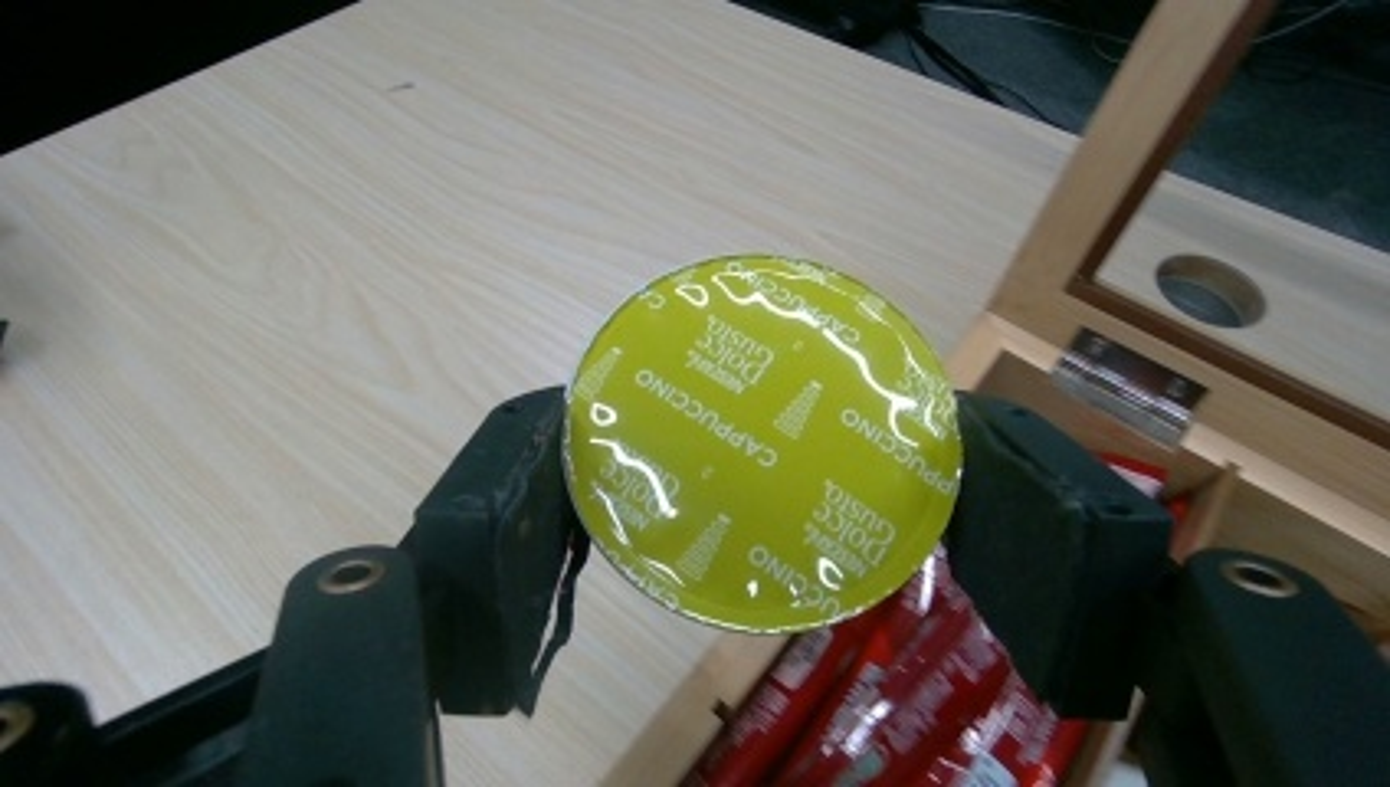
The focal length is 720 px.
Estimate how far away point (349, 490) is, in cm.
26.9
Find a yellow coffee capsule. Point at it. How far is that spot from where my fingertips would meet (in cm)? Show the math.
Where the fingertips would meet: at (750, 434), depth ~ 11.2 cm
Yellow coffee capsule: at (765, 437), depth ~ 8.9 cm
Forward = object depth - fingertip depth = 8.9 - 11.2 = -2.3 cm
Right of the fingertips ~ 0.0 cm
Down from the fingertips ~ -0.1 cm
Straight-line distance = sqrt(forward**2 + right**2 + down**2) = sqrt((-2.3)**2 + 0.0**2 + (-0.1)**2) = 2.3 cm
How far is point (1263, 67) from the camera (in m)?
1.724
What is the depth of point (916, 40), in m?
1.701
